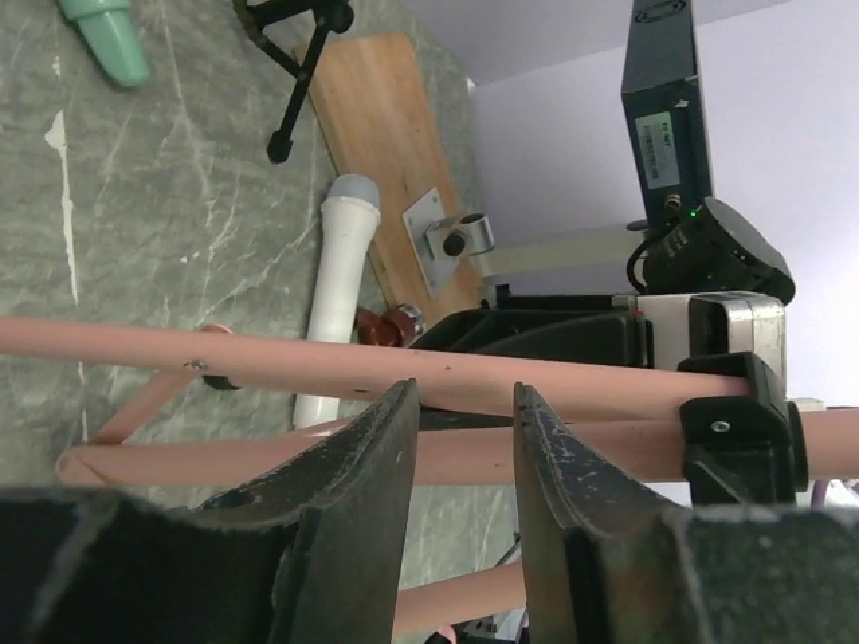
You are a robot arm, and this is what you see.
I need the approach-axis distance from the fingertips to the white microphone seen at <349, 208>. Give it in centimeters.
29.4 centimeters.

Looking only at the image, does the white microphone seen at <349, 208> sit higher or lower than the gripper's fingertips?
Higher.

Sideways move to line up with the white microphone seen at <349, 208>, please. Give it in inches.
4.4 inches left.

